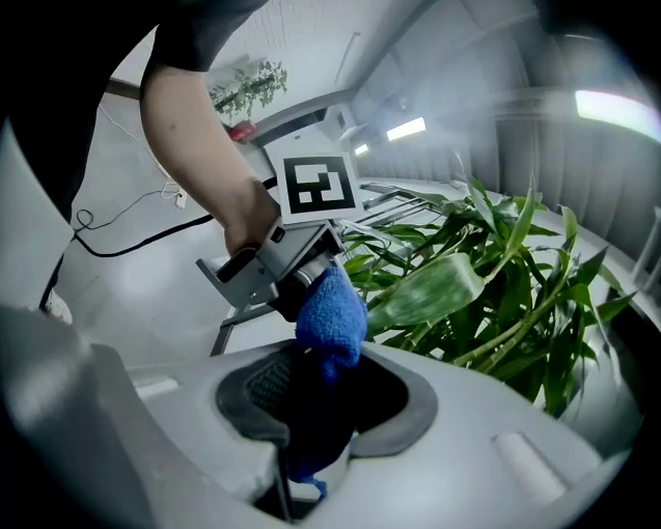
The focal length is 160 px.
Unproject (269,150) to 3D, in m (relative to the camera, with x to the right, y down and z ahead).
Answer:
(-2.051, -3.808, 4.380)

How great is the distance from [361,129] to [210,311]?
553.0cm

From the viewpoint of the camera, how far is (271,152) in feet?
14.526

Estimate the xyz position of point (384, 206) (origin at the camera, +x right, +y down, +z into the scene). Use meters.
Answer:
(0.841, -0.899, 2.290)

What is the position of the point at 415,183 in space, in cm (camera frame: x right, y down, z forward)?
(166.8, -159.9, 265.2)

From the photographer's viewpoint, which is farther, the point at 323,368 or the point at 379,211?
the point at 379,211

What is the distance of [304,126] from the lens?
416.7cm

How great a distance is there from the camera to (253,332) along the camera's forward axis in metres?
1.029

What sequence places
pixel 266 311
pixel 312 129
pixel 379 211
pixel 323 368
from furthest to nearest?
pixel 312 129, pixel 379 211, pixel 266 311, pixel 323 368

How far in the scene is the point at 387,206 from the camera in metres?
2.228

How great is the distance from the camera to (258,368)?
62 mm

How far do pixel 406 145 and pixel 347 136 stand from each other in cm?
273.9

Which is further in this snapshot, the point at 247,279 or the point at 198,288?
the point at 198,288

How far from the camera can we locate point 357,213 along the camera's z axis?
0.381ft

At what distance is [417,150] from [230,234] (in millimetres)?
3602

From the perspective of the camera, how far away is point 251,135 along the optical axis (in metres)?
3.075

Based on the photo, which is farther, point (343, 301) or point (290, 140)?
point (290, 140)

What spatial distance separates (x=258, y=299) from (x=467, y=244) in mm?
379

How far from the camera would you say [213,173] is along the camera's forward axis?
0.105 m

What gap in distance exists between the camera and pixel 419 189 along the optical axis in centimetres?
224.0

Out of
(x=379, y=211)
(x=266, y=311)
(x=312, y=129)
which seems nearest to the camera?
(x=266, y=311)

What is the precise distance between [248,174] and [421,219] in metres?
1.858
